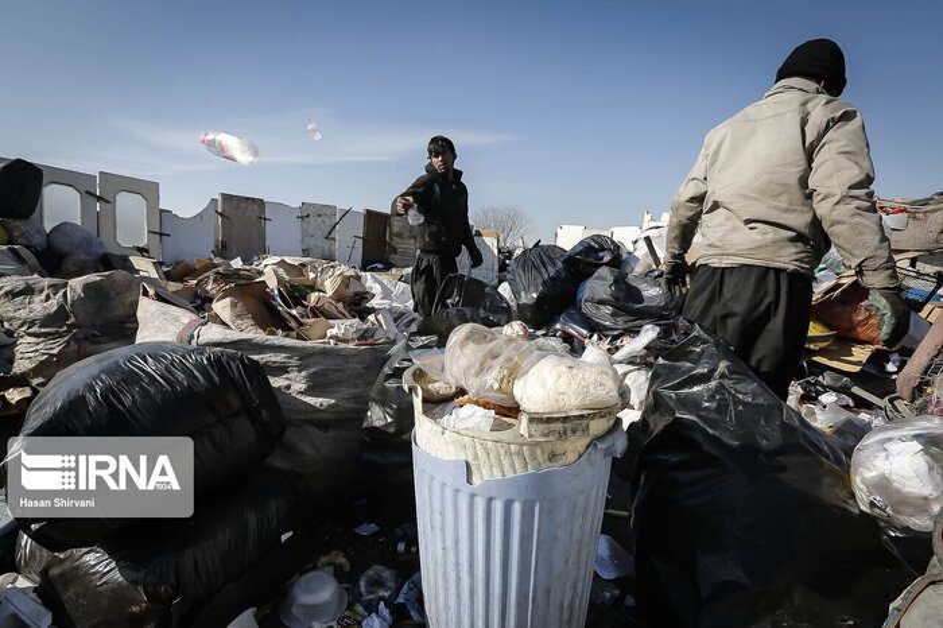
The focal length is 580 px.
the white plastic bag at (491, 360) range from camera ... 1.4 meters.
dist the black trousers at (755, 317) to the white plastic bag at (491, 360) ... 1.1 meters.
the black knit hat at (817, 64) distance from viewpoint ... 2.0 meters.
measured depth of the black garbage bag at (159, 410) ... 1.5 meters.
